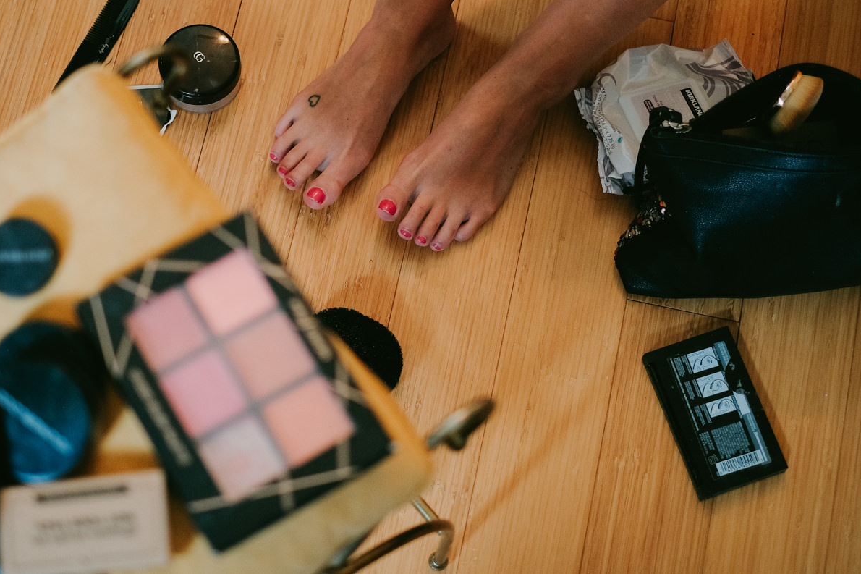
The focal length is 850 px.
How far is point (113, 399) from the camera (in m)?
0.468
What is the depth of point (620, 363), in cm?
83.2
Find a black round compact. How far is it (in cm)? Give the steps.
Position in the image: (45, 398)
Endpoints: (45, 322), (47, 479)
Span in the image = sqrt((47 - 45)^2 + (479 - 322)^2) = 157 px
True span ≈ 8.4 cm
Distance from the camera = focal length * true span / span in the image = 850 * 8.4 / 157 = 45.5 cm
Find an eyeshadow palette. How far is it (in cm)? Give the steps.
Position in the image: (234, 381)
Endpoints: (158, 258), (308, 501)
Span in the image = sqrt((308 - 158)^2 + (501 - 258)^2) = 286 px
True span ≈ 15.2 cm
Distance from the camera = focal length * true span / span in the image = 850 * 15.2 / 286 = 45.2 cm
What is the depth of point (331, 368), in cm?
45.6
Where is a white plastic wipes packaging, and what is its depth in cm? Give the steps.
Position in the image: (651, 91)
Endpoints: (595, 135), (730, 45)
Span in the image = sqrt((730 - 595)^2 + (135 - 45)^2) = 162 px
True span ≈ 16.1 cm
Distance from the camera = focal length * true span / span in the image = 850 * 16.1 / 162 = 84.5 cm
